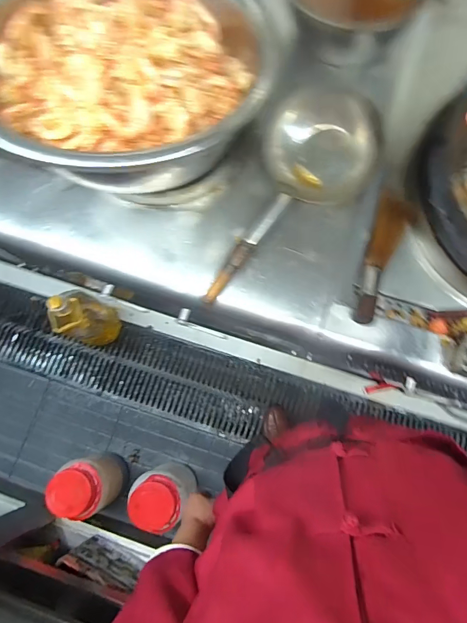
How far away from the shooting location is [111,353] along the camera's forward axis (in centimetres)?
158.7

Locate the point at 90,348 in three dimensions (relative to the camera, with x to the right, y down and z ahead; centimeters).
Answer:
(-55.2, 14.6, 159.3)

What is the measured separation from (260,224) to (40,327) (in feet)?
4.061

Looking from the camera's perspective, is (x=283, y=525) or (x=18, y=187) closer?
(x=283, y=525)

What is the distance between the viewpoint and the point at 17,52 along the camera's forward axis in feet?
2.194

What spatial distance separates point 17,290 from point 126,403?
68.9cm

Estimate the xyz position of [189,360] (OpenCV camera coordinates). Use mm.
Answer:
(-168, 191, 1544)

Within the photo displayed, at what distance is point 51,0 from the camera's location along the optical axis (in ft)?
2.206

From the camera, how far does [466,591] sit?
0.218 m

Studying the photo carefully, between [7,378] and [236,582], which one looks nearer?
[236,582]

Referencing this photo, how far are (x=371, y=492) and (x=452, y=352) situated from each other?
1.484ft

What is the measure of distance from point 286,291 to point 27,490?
1.312 m

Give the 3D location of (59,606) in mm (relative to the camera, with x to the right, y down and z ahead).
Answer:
(-438, 748, 1013)

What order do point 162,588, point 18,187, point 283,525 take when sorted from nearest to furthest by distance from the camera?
point 283,525 < point 162,588 < point 18,187

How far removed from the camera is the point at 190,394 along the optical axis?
152.3 cm

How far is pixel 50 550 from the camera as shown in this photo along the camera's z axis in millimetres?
1218

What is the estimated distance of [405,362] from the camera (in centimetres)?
71.1

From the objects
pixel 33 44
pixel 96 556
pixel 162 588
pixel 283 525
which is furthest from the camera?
pixel 96 556

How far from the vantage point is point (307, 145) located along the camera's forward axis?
777 millimetres

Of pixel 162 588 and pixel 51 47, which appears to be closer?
pixel 162 588

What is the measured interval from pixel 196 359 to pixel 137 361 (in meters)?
0.230

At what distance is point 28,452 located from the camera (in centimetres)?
154.7

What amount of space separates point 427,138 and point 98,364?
133.3 centimetres
